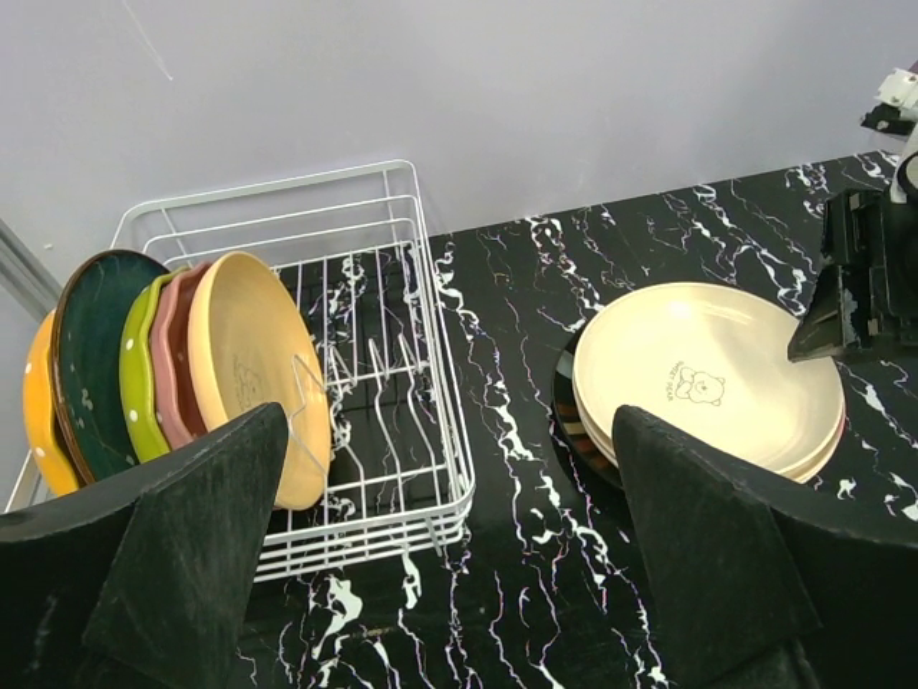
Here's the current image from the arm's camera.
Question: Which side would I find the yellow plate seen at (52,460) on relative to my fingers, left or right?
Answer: Left!

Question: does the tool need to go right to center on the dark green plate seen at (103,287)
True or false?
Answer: false

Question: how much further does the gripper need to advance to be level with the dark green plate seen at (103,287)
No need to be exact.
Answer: That'd be 192 mm.

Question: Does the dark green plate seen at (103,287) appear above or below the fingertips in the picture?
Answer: The dark green plate seen at (103,287) appears above the fingertips in the picture.

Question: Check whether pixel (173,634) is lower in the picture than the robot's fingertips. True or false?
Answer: True.

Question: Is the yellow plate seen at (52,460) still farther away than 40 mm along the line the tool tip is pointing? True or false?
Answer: true

